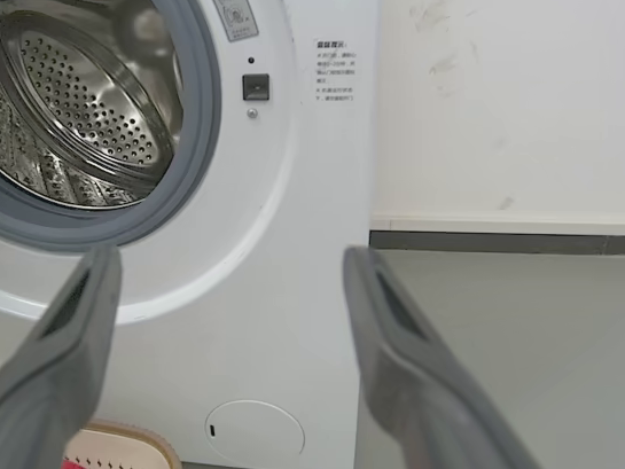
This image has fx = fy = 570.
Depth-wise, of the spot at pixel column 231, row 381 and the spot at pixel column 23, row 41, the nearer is the spot at pixel column 231, row 381.
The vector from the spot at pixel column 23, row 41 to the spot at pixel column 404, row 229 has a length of 768 mm.
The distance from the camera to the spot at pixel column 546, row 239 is 1167 mm.
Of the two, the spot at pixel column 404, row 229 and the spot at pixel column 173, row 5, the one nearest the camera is the spot at pixel column 173, row 5.
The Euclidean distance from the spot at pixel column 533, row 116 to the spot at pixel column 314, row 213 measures 700 mm.
